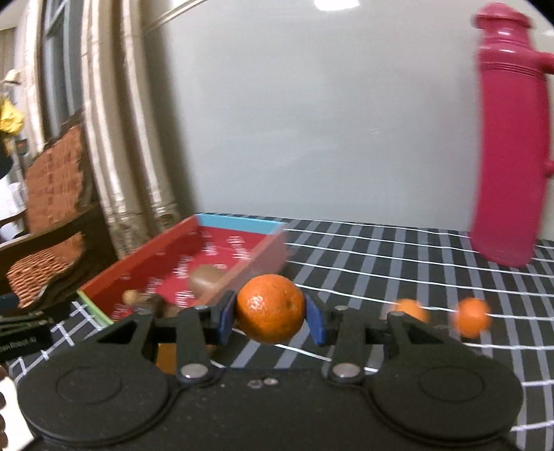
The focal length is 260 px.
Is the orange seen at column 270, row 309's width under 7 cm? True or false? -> true
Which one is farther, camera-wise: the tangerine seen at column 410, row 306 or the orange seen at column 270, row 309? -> the tangerine
